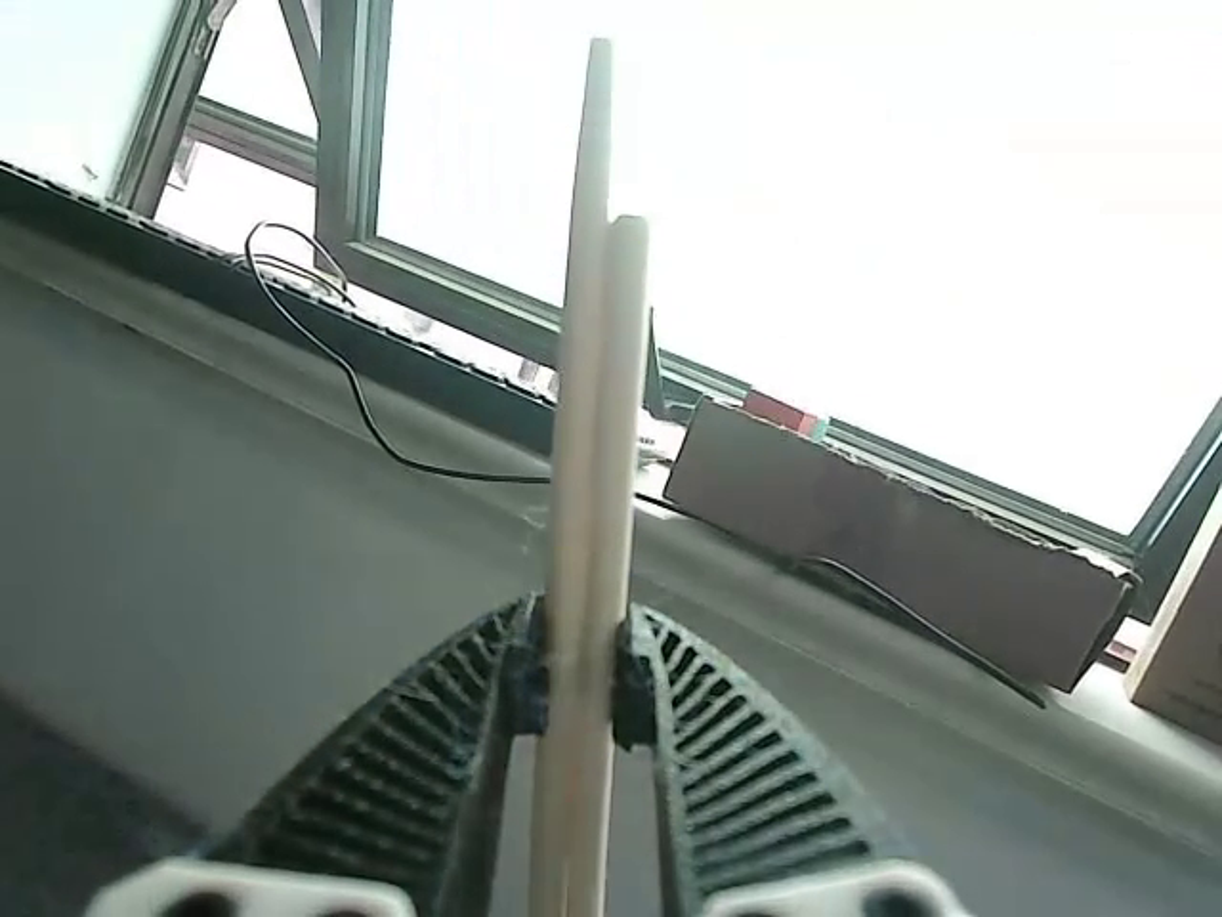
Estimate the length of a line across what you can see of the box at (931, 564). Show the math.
Real size ≈ 18.1 cm
Edges: (681, 456), (1107, 640)
Size in pixels = √((1107 - 681)² + (640 - 456)²) = 464 px
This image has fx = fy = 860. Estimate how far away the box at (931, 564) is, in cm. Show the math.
Depth = focal length × real size / size in pixels = 860 × 18.1 / 464 = 33.5 cm
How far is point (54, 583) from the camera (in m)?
0.521
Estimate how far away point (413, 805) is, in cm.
8.6
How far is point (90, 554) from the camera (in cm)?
51.2
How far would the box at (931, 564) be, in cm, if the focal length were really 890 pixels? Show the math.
Depth = focal length × real size / size in pixels = 890 × 18.1 / 464 = 34.7 cm
